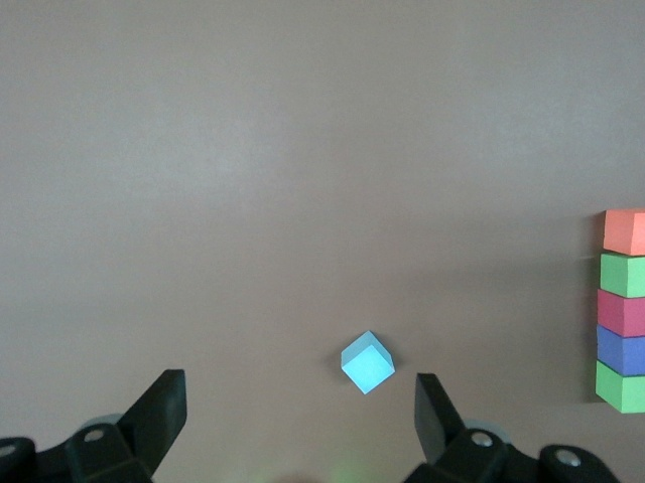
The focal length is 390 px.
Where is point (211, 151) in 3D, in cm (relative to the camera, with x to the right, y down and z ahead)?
(-18.1, -15.0, 61.7)

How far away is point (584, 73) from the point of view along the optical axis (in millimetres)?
585

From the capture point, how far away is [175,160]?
620 mm

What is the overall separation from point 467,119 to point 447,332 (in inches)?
13.63

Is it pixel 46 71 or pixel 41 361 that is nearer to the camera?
pixel 46 71

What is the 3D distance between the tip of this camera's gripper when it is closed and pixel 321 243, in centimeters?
47.6

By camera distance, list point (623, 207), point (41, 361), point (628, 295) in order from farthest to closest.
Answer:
point (41, 361) > point (623, 207) > point (628, 295)

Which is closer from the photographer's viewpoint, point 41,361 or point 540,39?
point 540,39

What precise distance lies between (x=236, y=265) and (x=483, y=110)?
460mm

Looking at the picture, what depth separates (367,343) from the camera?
619mm

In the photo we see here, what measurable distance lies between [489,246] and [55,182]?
28.00 inches

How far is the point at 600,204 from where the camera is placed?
0.61 m

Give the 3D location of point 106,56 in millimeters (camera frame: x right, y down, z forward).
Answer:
(-339, -292, 598)

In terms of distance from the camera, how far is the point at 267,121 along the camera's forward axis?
607mm

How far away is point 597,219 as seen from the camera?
0.62 meters

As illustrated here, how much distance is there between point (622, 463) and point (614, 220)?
43.9cm

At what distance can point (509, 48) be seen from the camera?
22.90 inches

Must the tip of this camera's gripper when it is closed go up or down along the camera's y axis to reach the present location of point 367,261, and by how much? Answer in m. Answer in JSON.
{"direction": "up", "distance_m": 0.037}

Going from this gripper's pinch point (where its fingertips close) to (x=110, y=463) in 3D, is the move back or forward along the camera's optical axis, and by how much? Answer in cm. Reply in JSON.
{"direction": "back", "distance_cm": 7.2}

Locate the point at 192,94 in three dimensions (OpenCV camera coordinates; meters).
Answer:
(-0.206, -0.236, 0.603)

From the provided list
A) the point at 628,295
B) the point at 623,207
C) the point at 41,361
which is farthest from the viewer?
the point at 41,361

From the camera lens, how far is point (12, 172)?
62.9 centimetres

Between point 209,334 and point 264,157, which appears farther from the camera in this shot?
point 209,334

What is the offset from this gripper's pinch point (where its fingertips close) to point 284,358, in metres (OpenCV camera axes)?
(-0.060, 0.132, 0.505)

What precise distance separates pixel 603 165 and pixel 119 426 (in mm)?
720

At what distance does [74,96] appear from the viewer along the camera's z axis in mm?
608

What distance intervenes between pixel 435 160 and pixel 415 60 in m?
0.15
